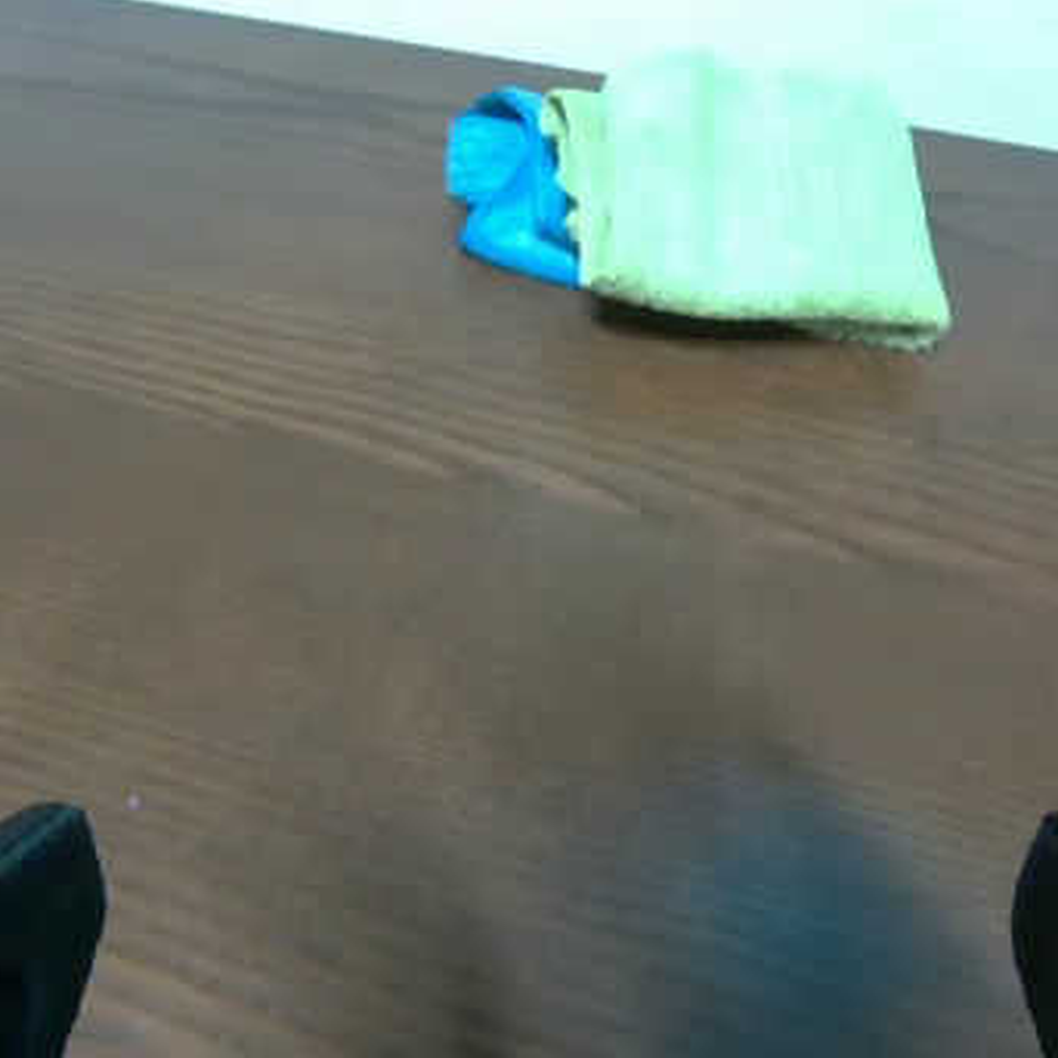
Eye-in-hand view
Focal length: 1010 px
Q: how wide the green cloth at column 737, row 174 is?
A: 143 millimeters
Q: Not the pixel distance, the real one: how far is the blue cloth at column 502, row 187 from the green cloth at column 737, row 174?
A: 101 millimeters
